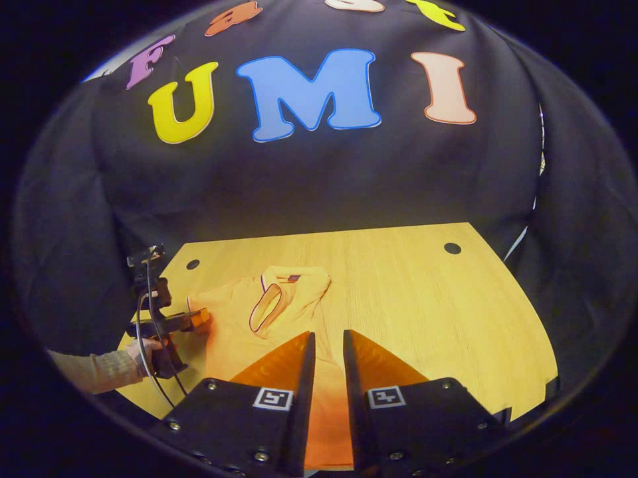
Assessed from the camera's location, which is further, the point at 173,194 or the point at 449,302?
the point at 173,194

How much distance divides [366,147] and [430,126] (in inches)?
8.27

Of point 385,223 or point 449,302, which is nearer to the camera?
point 449,302

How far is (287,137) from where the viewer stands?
0.548 meters

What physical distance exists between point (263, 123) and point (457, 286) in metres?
0.722

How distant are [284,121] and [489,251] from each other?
0.755 metres

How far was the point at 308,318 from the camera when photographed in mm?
426

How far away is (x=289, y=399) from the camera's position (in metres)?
0.064

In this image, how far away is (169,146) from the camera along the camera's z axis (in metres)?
0.539

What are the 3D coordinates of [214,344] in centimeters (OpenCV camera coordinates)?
(-22.8, 25.6, 36.8)

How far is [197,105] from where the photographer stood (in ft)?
1.526

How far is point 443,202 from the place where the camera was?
2.032 feet

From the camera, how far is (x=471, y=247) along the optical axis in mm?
538

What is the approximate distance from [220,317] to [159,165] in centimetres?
64.2

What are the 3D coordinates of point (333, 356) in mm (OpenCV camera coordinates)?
(25, 248, 342)

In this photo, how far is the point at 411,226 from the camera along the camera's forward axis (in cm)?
69.4

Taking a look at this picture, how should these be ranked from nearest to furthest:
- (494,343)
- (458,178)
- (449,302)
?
(494,343) < (449,302) < (458,178)

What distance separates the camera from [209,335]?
39.1 centimetres

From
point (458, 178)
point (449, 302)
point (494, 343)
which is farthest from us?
point (458, 178)

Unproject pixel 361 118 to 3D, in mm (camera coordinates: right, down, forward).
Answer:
(111, -379, 494)

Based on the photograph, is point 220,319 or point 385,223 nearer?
point 220,319

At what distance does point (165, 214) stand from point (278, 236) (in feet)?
1.603

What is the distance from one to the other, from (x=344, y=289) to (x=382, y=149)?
45.3cm
